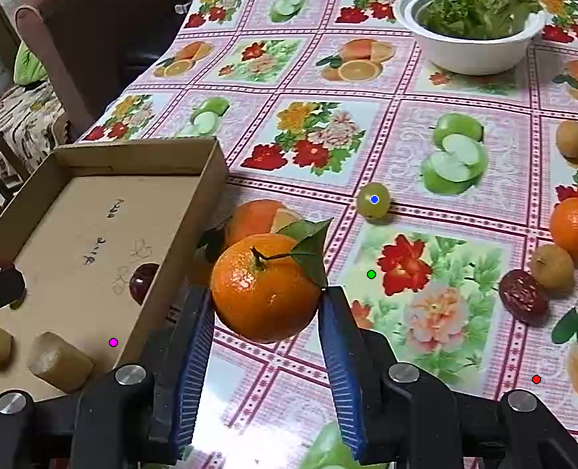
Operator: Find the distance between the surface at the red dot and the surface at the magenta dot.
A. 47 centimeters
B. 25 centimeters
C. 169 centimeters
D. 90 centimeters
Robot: B.
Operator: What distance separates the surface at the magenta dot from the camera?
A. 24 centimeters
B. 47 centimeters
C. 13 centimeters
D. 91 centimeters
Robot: A.
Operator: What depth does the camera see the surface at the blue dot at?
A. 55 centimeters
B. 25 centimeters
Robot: B.
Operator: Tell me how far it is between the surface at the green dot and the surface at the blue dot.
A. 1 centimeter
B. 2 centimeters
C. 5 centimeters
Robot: C.
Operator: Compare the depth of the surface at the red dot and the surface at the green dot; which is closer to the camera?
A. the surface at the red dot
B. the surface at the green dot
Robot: A.
